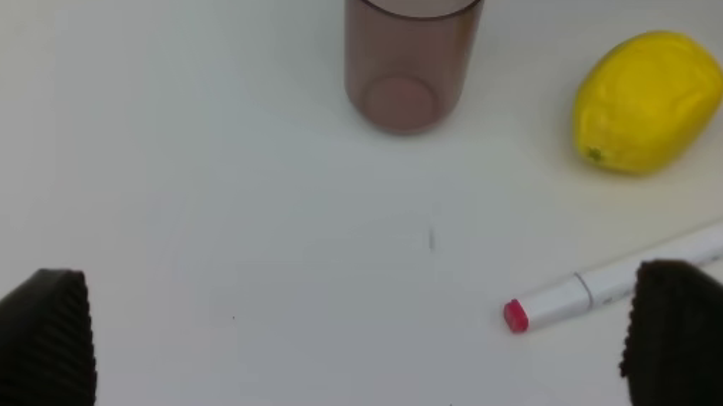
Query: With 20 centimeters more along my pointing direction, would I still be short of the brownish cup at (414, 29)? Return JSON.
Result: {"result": true}
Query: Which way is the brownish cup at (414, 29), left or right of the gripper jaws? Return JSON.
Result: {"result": "right"}
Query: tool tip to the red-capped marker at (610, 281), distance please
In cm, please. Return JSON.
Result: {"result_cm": 30.1}
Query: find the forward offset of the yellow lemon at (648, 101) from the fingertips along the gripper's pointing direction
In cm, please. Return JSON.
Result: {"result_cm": 26.8}
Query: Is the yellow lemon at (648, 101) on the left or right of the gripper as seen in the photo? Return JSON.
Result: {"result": "right"}
